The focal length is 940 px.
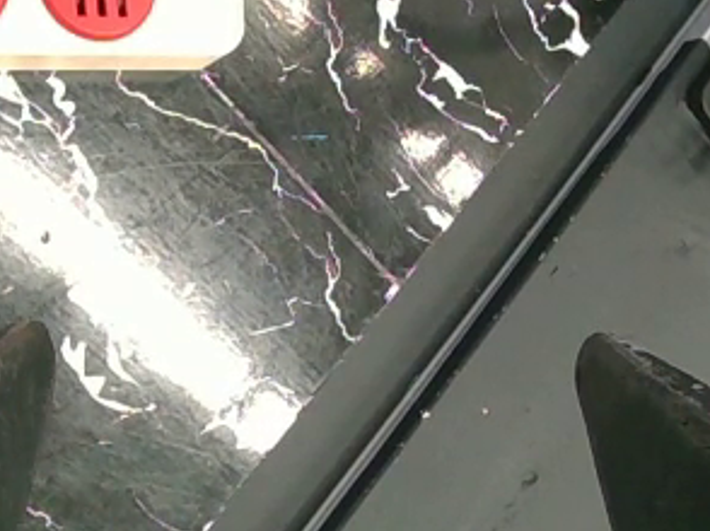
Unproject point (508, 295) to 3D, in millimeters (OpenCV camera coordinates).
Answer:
(64, 13, 400)

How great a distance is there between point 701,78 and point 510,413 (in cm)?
18.4

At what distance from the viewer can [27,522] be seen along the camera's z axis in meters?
0.310

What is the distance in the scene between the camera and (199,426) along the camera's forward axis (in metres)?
0.337

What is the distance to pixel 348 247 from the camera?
363mm

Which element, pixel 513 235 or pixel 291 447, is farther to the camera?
pixel 513 235

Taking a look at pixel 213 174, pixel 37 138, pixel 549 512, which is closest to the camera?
pixel 37 138

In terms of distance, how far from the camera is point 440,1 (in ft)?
1.247

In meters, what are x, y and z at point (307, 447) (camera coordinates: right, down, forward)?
(-0.018, 0.069, 0.361)

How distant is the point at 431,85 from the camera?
379mm

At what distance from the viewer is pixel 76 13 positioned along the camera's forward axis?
28.3 cm

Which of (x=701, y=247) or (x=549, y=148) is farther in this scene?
(x=701, y=247)

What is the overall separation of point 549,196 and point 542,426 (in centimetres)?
10.0

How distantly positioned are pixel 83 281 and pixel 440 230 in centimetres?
14.4

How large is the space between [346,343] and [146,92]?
0.121m

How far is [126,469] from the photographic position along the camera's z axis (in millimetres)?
326

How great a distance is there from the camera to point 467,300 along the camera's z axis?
40.0 centimetres

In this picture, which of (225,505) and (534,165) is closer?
(225,505)

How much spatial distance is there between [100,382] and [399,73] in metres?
0.164

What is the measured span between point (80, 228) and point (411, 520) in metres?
0.173

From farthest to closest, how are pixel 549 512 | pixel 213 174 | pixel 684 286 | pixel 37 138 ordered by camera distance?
pixel 684 286 → pixel 549 512 → pixel 213 174 → pixel 37 138

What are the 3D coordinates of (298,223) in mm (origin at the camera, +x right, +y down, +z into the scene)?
(-21, -16, 353)

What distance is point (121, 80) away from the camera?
0.320 meters
